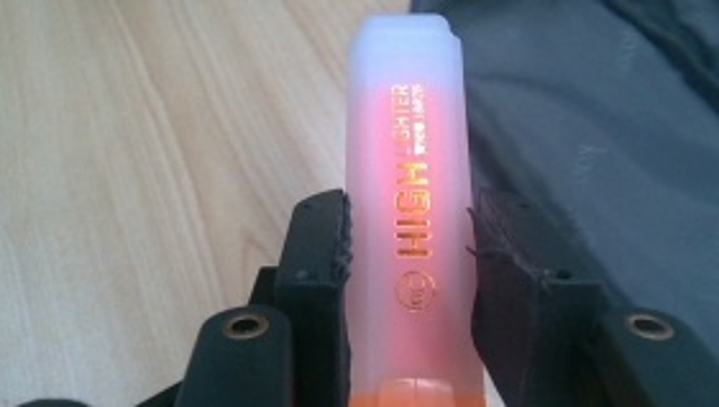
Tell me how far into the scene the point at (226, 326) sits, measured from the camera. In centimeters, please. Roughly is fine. 7 cm.
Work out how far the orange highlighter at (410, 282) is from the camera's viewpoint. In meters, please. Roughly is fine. Its depth is about 0.09 m.
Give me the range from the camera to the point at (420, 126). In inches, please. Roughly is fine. Estimated at 4 in.
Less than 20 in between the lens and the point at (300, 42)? Yes
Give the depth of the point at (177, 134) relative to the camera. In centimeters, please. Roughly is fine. The depth is 21 cm.
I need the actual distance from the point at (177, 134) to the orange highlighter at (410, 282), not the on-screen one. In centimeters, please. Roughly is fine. approx 15 cm
